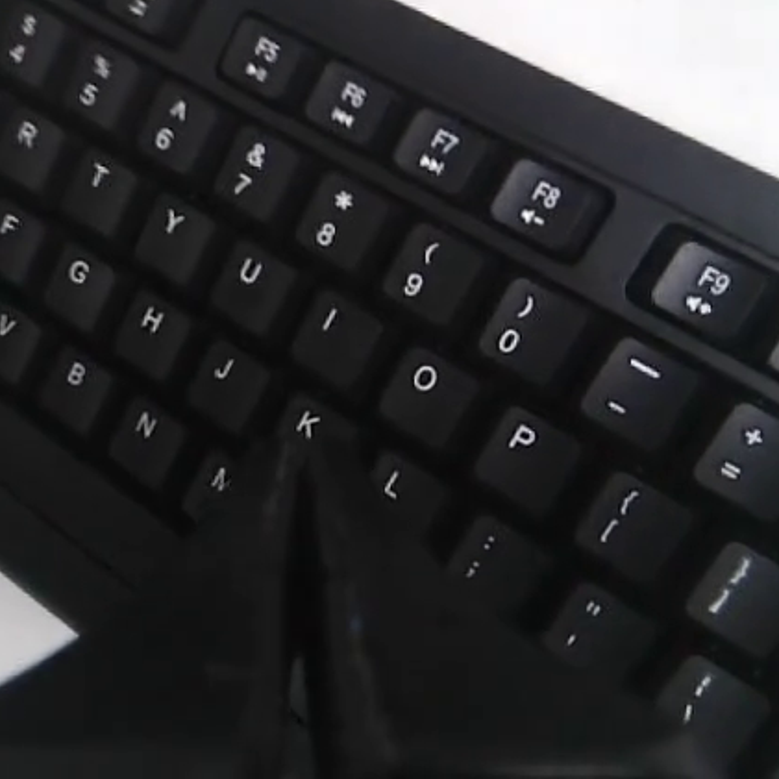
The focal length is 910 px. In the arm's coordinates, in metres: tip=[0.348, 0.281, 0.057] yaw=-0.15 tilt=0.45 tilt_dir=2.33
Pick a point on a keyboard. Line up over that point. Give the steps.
Keyboard: pixel (91, 195)
Spot straight below the gripper: (384, 467)
Gap right in the picture ≈ -0.063 m
Gap up in the picture ≈ 0.048 m
Picture right, in the arm's axes = (cos(yaw), sin(yaw)) = (cos(-0.15), sin(-0.15)) = (0.989, -0.149)
Picture up, in the arm's axes = (-sin(yaw), cos(yaw)) = (0.149, 0.989)
Move = gap right × picture right + gap up × picture up = -0.063 × (0.989, -0.149) + 0.048 × (0.149, 0.989) = (-0.055, 0.057) m
New position = tip + move = (0.348, 0.281) + (-0.055, 0.057) = (0.293, 0.338) m
Length of the move = √((-0.055)² + 0.057²) = 0.079 m
Lined up already (within 0.02 m)? 0.079 ≥ 0.02, so no
